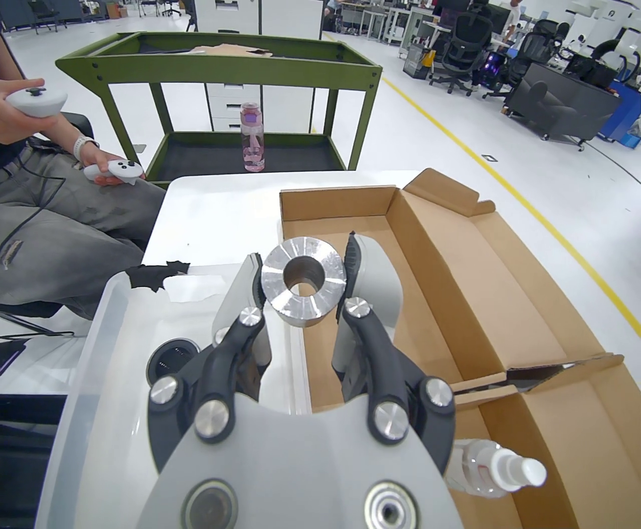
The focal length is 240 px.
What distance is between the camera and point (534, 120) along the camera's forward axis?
2651 mm

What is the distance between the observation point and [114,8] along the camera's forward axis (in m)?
4.058

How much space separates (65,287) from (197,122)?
6.668ft

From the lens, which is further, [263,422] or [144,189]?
[144,189]

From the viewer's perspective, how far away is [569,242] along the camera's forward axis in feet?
4.709

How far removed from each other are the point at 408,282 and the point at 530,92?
386.7 cm

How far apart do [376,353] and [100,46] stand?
0.925 metres

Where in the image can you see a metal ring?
[304,280]

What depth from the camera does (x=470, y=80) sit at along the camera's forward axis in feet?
11.648

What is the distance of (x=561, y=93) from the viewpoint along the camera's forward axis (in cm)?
231.7

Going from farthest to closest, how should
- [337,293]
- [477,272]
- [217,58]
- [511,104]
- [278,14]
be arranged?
[511,104] > [278,14] > [217,58] > [477,272] > [337,293]

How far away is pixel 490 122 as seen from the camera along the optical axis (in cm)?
268.2

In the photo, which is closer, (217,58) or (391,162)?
(217,58)

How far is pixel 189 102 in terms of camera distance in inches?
88.85

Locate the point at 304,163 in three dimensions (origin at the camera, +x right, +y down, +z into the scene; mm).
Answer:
(-36, -350, 919)

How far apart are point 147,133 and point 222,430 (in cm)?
237.3

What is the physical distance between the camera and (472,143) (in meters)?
2.220

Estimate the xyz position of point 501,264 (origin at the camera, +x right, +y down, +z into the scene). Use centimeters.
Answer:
(34.8, 1.9, 42.9)
